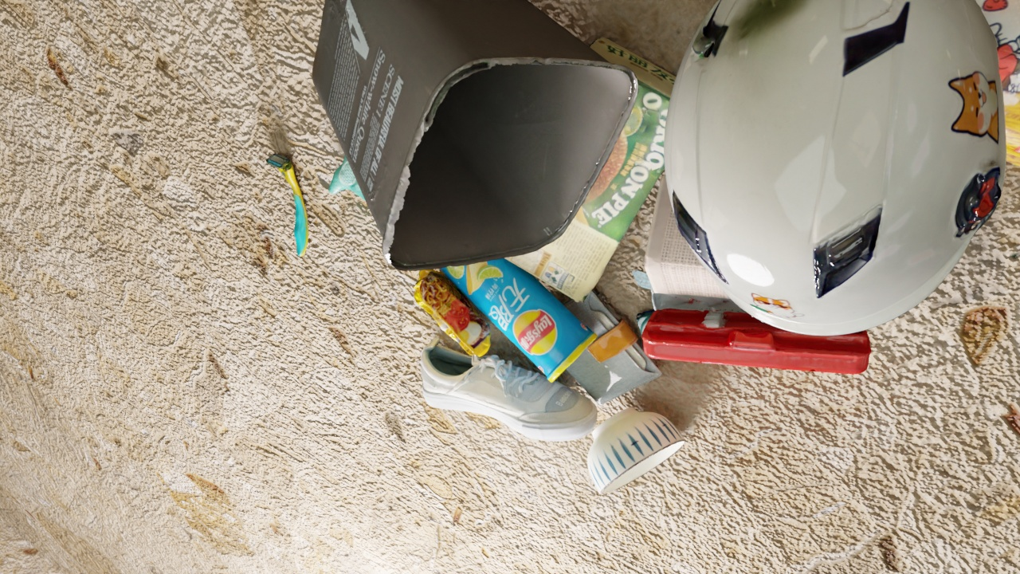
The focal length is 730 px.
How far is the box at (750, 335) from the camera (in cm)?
68.5
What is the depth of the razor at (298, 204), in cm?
91.1
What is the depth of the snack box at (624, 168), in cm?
71.0
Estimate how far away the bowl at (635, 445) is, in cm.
85.0
